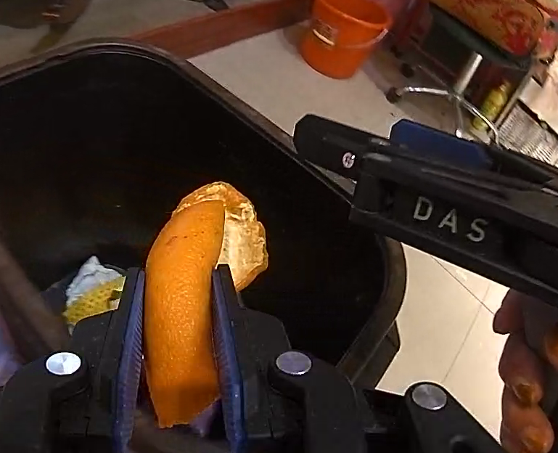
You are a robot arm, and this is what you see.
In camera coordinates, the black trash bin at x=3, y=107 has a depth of 10.2 inches.
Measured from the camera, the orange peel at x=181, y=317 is 4.3 inches away.
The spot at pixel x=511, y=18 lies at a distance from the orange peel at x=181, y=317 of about 53.2 inches.
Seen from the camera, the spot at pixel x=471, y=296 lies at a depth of 43.0 inches.
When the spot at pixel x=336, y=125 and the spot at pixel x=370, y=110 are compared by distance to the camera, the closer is the spot at pixel x=336, y=125.
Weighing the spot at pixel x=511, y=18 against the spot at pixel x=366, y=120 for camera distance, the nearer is the spot at pixel x=511, y=18.
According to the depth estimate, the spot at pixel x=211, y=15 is 50.2 inches from the camera.
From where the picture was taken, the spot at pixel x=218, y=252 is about 5.1 inches away.
